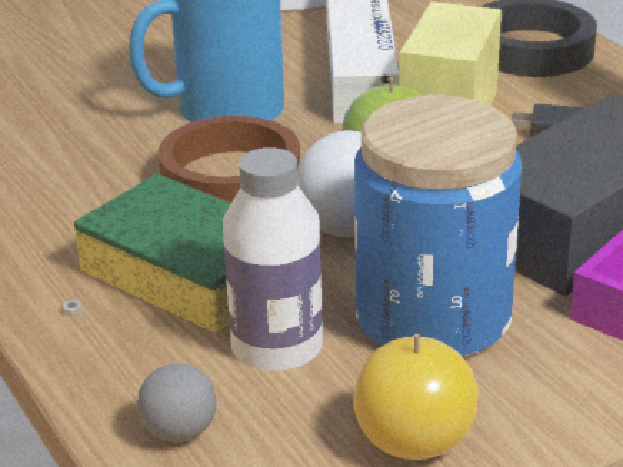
**distance from camera to the bottle at (x=273, y=264)?**
71.3 cm

**distance from camera to the sponge at (x=162, y=249)?**
79.0 cm

**distance from camera to the ball at (x=176, y=403)?**
67.8 cm

**distance from camera to the point at (x=117, y=243)?**
79.9 cm

**distance from camera to the point at (x=239, y=134)?**
95.4 cm

**distance from camera to the point at (x=299, y=73)?**
106.7 cm

